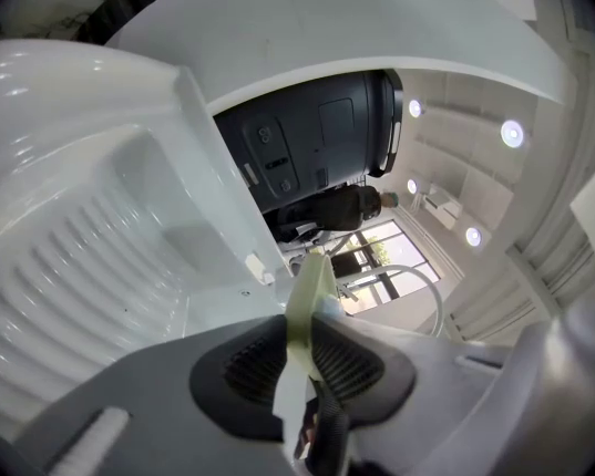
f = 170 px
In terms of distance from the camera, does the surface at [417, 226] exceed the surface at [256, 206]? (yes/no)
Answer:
yes
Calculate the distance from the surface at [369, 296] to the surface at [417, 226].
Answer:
about 3.02 m
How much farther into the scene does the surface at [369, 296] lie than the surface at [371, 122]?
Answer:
about 4.41 m
